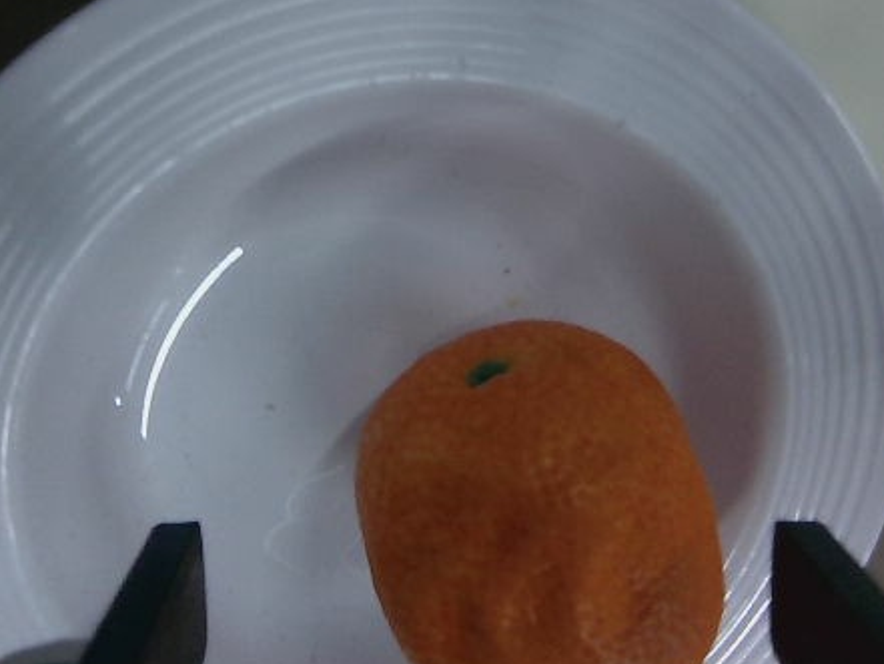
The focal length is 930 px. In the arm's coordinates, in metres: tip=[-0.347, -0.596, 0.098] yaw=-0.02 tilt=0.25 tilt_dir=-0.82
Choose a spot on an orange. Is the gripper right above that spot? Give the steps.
Orange: at (536, 504)
Where the gripper would land: (393, 332)
Error right in the image ~ 0.021 m
Error up in the image ~ -0.018 m
Image right, in the arm's axes = (cos(yaw), sin(yaw)) = (cos(-0.02), sin(-0.02)) = (1.000, -0.020)
Image up, in the arm's axes = (-sin(yaw), cos(yaw)) = (0.020, 1.000)
Move = error right * image right + error up * image up = 0.021 * (1.000, -0.020) + (-0.018) * (0.020, 1.000) = (0.021, -0.018) m
New position = tip + move = (-0.347, -0.596) + (0.021, -0.018) = (-0.326, -0.614) m
Length of the move = sqrt(0.021**2 + (-0.018)**2) = 0.028 m
Lined up (within 0.02 m)? 0.028 >= 0.02, so no
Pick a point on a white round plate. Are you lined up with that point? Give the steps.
White round plate: at (341, 143)
Where the gripper would land: (393, 332)
Error right in the image ~ -0.015 m
Error up in the image ~ 0.057 m
Image right, in the arm's axes = (cos(yaw), sin(yaw)) = (cos(-0.02), sin(-0.02)) = (1.000, -0.020)
Image up, in the arm's axes = (-sin(yaw), cos(yaw)) = (0.020, 1.000)
Move = error right * image right + error up * image up = -0.015 * (1.000, -0.020) + 0.057 * (0.020, 1.000) = (-0.014, 0.057) m
New position = tip + move = (-0.347, -0.596) + (-0.014, 0.057) = (-0.361, -0.539) m
Length of the move = sqrt((-0.014)**2 + 0.057**2) = 0.059 m
Lined up (within 0.02 m)? 0.059 >= 0.02, so no
